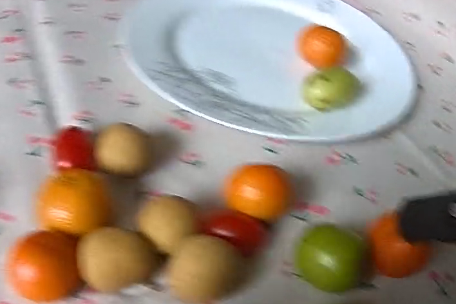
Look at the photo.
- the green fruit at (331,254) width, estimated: 0.028 m.
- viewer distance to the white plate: 0.313 m.
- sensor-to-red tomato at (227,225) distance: 0.210 m.
